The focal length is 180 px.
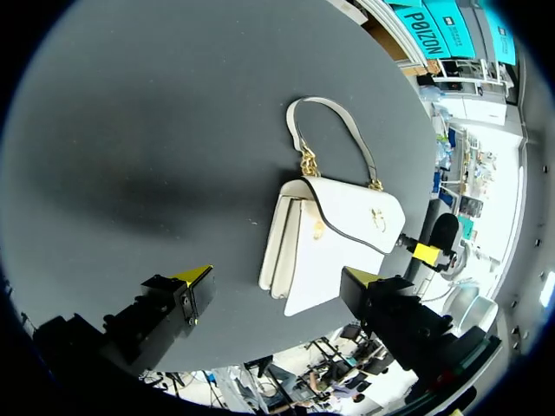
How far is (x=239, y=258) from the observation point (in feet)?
0.630

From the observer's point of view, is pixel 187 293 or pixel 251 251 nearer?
pixel 187 293

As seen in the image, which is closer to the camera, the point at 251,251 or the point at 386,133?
the point at 251,251

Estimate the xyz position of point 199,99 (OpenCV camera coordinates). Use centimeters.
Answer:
(-6.8, -9.5, 13.2)

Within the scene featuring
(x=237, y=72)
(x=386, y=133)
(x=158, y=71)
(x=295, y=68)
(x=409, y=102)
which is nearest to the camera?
(x=158, y=71)

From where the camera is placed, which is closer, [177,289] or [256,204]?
[177,289]

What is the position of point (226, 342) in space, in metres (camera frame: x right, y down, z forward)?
(-0.078, 0.211, 0.218)

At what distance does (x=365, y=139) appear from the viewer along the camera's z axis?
9.70 inches

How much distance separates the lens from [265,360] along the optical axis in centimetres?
85.8

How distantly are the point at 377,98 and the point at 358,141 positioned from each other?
0.114 m

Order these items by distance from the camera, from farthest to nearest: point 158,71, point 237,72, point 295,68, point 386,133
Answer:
point 386,133
point 295,68
point 237,72
point 158,71

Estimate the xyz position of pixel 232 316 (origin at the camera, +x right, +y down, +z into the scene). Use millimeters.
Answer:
(-59, 148, 209)

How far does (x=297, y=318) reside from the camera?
27.8 cm

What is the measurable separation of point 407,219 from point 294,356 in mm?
2658

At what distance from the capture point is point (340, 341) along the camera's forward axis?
252.3 cm

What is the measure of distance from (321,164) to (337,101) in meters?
0.091

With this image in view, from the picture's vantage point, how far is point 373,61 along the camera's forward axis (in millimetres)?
225

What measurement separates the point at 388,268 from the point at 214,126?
54.6 centimetres

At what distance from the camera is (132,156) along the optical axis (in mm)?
116

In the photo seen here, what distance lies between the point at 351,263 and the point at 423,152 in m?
0.469

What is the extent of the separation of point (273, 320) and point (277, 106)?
29.4cm

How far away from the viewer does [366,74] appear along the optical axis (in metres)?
0.221

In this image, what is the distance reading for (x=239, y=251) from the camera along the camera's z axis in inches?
7.48
